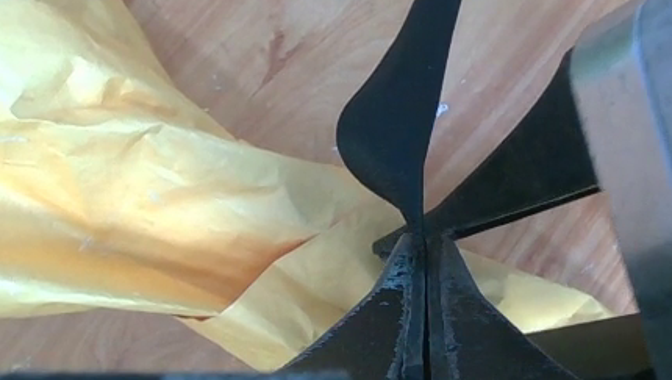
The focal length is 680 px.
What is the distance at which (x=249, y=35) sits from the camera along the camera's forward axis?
279 millimetres

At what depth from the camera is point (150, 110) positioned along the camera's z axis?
0.21 meters

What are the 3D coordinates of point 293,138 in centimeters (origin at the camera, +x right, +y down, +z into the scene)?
(-1.6, -2.1, 28.0)

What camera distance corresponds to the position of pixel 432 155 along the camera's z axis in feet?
0.93

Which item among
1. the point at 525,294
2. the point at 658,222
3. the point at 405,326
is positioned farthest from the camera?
the point at 525,294

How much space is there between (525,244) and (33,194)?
185 mm

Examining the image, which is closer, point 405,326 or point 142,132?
point 405,326

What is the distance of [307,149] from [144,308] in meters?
0.10

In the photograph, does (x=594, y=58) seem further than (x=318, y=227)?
No

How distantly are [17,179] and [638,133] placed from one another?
7.33 inches

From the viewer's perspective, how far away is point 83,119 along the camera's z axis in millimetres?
200

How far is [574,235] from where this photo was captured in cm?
28.5

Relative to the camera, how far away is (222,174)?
206mm

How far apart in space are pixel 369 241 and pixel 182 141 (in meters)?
0.07

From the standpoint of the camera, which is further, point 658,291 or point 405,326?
point 405,326

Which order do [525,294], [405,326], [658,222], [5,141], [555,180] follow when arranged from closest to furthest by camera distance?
1. [658,222]
2. [405,326]
3. [555,180]
4. [5,141]
5. [525,294]

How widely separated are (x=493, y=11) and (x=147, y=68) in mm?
145

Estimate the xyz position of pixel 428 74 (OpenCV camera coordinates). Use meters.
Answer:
(0.020, -0.025, 0.145)

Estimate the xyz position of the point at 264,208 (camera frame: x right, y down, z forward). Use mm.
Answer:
(-21, 6, 210)

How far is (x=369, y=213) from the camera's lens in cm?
21.7

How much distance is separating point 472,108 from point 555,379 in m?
0.22

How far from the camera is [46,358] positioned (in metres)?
0.28

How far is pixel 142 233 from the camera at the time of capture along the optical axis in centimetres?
21.1
